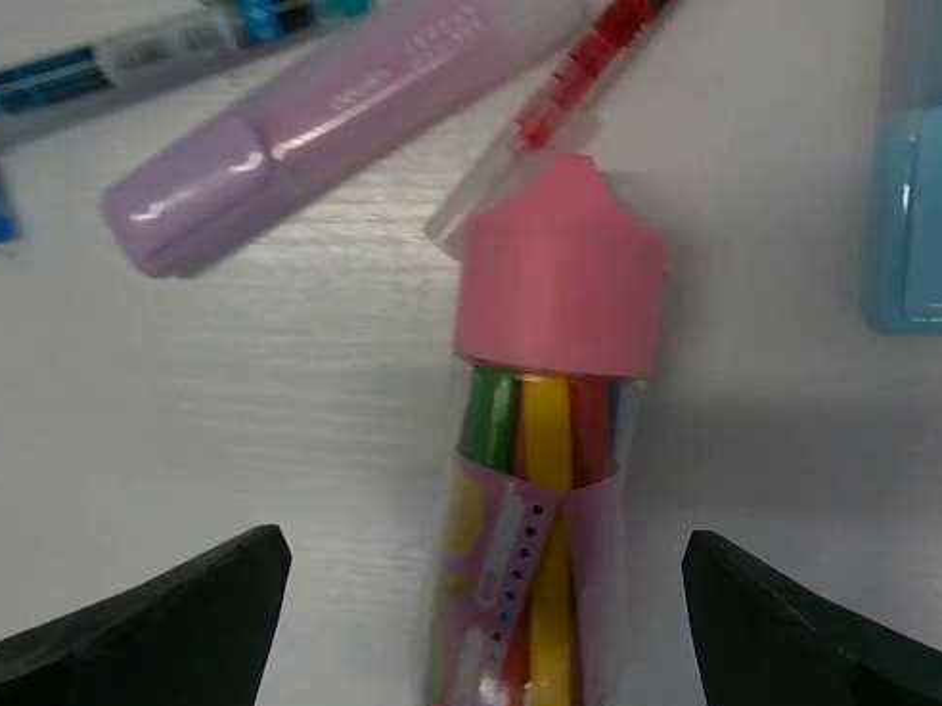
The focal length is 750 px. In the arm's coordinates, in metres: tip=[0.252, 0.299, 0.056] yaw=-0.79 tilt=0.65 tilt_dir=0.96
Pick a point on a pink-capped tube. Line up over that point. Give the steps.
Pink-capped tube: pixel (420, 58)
Where the gripper would land: (486, 540)
Error right in the image ≈ -0.020 m
Error up in the image ≈ 0.100 m
Image right, in the arm's axes = (cos(yaw), sin(yaw)) = (cos(-0.79), sin(-0.79)) = (0.704, -0.710)
Image up, in the arm's axes = (-sin(yaw), cos(yaw)) = (0.710, 0.704)
Move = error right × image right + error up × image up = -0.020 × (0.704, -0.710) + 0.100 × (0.710, 0.704) = (0.057, 0.085) m
Target = tip + move = (0.252, 0.299) + (0.057, 0.085) = (0.309, 0.384) m
Distance to move = √(0.057² + 0.085²) = 0.102 m
Lined up to begin with (within 0.02 m)? 0.102 ≥ 0.02, so no
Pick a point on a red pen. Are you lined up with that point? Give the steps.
Red pen: pixel (556, 123)
Where the gripper would land: (486, 540)
Error right in the image ≈ 0.010 m
Error up in the image ≈ 0.086 m
Image right, in the arm's axes = (cos(yaw), sin(yaw)) = (cos(-0.79), sin(-0.79)) = (0.704, -0.710)
Image up, in the arm's axes = (-sin(yaw), cos(yaw)) = (0.710, 0.704)
Move = error right × image right + error up × image up = 0.010 × (0.704, -0.710) + 0.086 × (0.710, 0.704) = (0.068, 0.053) m
Target = tip + move = (0.252, 0.299) + (0.068, 0.053) = (0.320, 0.352) m
Distance to move = √(0.068² + 0.053²) = 0.086 m
Lined up (within 0.02 m)? 0.086 ≥ 0.02, so no
